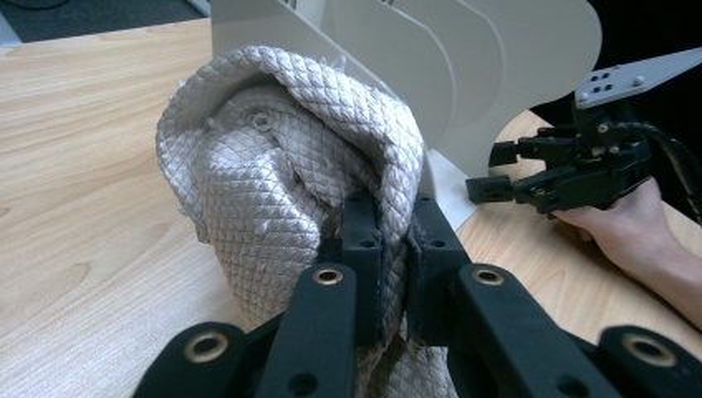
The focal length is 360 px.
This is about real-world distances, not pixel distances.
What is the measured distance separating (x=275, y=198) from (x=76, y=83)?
0.314 meters

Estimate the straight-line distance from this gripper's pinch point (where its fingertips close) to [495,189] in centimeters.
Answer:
23.5

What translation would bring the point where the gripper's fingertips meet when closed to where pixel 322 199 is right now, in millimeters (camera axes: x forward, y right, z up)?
(-11, -18, 7)

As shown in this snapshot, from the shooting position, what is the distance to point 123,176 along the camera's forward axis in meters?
0.259

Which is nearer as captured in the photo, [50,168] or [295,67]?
[295,67]

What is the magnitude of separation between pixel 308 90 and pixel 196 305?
0.174 metres

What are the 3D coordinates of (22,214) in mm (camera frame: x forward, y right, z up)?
(222, -205, -10)

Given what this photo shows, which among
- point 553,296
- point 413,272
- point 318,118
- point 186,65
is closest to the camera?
point 413,272

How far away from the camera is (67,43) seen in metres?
0.332

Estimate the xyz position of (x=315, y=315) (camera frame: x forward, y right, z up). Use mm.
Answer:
(60, -6, -20)

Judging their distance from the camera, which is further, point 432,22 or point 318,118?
point 432,22

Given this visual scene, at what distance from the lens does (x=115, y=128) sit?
0.284 m

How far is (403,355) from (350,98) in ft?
0.223

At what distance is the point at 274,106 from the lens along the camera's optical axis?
0.109m

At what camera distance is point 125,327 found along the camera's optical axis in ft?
0.652

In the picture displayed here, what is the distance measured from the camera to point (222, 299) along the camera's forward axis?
0.223m

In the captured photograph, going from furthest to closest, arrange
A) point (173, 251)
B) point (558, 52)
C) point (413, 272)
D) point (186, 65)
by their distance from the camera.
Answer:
point (186, 65) → point (558, 52) → point (173, 251) → point (413, 272)

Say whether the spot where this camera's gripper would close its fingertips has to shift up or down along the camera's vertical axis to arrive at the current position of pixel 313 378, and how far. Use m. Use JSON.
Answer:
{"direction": "down", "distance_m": 0.017}

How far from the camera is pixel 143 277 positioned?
218 millimetres

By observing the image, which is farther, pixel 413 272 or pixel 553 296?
pixel 553 296

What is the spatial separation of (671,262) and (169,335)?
38.2cm

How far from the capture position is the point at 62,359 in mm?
182

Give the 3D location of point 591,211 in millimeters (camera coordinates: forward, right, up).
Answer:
(298, 201, -10)

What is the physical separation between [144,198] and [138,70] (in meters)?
0.155

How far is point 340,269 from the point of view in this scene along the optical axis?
0.237ft

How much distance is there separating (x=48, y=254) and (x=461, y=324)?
0.805ft

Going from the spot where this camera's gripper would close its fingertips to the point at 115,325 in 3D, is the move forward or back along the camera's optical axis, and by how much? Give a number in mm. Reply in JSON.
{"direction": "forward", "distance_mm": 84}
